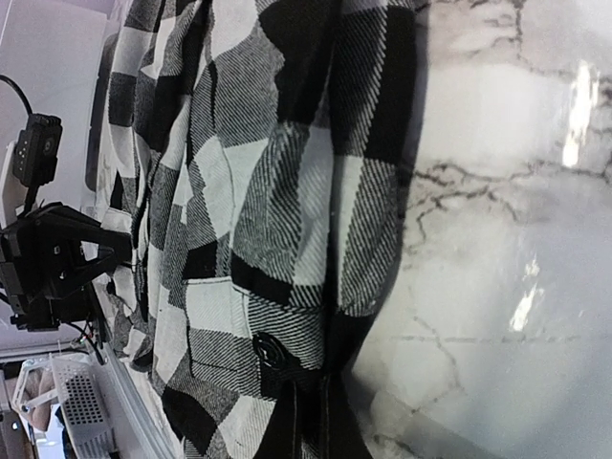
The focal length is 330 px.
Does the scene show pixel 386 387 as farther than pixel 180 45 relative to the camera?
No

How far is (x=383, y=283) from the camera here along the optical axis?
0.086 m

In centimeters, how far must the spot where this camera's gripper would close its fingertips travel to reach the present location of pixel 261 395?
1.4

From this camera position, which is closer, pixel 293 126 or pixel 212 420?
pixel 293 126

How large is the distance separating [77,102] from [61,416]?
63.2 centimetres

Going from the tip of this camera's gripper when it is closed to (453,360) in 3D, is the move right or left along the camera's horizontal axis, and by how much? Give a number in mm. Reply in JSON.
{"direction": "right", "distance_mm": 37}

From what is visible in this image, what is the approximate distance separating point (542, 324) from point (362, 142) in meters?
0.061

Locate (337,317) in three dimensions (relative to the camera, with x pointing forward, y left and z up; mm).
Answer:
(90, -11, -26)

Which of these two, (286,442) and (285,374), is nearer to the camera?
(286,442)

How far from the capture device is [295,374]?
0.088 meters

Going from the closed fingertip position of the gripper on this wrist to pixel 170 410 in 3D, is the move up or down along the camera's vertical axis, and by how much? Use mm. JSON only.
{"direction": "down", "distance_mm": 49}

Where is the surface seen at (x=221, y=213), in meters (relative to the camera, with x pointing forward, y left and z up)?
(0.115, 0.027, 0.005)

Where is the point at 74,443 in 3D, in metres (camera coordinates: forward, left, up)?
(0.471, 0.466, -0.449)

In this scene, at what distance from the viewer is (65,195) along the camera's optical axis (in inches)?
15.19

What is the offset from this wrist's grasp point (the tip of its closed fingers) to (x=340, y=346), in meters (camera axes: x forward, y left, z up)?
(-0.001, -0.011, 0.017)

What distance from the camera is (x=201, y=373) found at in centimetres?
12.7

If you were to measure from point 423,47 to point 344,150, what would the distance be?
0.036m

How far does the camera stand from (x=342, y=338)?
9.2cm

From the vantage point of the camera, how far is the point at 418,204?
78 millimetres

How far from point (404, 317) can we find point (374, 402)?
30mm

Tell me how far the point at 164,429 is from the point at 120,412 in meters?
0.281

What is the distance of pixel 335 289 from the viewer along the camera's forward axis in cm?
9.0

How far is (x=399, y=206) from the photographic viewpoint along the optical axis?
0.082 meters

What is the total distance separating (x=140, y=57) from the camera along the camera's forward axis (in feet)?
0.609

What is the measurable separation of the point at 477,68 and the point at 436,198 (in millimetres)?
34

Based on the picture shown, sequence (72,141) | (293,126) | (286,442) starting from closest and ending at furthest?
(286,442) < (293,126) < (72,141)

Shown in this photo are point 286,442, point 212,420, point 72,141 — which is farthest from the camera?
point 72,141
